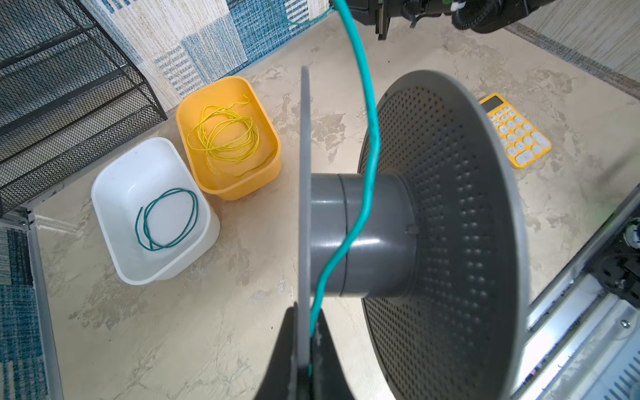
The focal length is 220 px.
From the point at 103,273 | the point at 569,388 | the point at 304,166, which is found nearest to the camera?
the point at 304,166

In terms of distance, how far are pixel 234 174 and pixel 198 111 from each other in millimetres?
166

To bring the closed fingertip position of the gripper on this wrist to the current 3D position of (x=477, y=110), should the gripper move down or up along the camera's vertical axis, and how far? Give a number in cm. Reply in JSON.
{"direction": "up", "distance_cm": 8.0}

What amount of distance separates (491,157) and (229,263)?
0.400 metres

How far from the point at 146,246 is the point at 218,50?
1.474 ft

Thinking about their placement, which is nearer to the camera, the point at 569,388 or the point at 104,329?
the point at 569,388

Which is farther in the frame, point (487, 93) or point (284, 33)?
point (284, 33)

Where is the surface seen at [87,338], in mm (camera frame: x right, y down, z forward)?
(-372, 230, 378)

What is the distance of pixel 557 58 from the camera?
1.608 feet

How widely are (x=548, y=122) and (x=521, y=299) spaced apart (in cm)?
57.4

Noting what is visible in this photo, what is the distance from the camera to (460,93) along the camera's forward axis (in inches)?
3.58

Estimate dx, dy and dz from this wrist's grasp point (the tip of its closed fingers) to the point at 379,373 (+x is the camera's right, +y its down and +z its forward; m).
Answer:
(0.103, 0.185, 0.219)

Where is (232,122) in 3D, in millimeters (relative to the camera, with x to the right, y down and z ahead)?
(-170, -151, 511)

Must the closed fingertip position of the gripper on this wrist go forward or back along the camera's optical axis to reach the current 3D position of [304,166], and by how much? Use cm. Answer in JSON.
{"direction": "back", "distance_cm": 2.0}

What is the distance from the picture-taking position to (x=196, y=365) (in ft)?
1.134

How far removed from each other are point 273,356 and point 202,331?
0.371m

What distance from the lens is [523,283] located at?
65 mm

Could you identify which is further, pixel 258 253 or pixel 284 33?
pixel 284 33

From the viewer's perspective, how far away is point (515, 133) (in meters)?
0.418

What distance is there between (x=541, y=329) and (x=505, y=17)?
39.7 cm

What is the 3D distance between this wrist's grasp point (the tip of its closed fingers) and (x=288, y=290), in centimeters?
29.5

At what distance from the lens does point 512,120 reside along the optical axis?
0.428 metres

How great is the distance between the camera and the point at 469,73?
50.1 centimetres

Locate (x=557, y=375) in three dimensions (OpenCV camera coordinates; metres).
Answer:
(0.332, 0.225, 0.297)

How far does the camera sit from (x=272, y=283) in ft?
1.239

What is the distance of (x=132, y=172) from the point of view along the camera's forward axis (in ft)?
1.501

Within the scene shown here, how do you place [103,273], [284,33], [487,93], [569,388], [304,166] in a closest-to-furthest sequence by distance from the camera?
[304,166], [569,388], [103,273], [487,93], [284,33]
